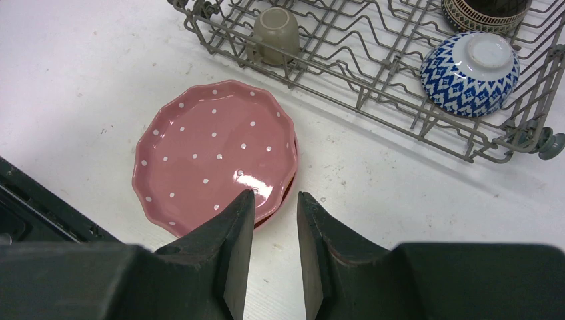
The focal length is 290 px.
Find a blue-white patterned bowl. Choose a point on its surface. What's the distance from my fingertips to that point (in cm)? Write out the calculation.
Where the fingertips would meet: at (274, 195), depth ≈ 14.9 cm
Blue-white patterned bowl: at (470, 70), depth ≈ 33.8 cm
Ahead = object depth - fingertip depth = 33.8 - 14.9 = 18.9 cm
Right of the fingertips ≈ 22.7 cm
Down from the fingertips ≈ -12.3 cm
Straight-line distance = sqrt(ahead^2 + right^2 + down^2) = sqrt(18.9^2 + 22.7^2 + (-12.3)^2) = 32.0 cm
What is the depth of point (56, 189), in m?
0.407
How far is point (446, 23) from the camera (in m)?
0.425
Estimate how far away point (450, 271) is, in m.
0.032
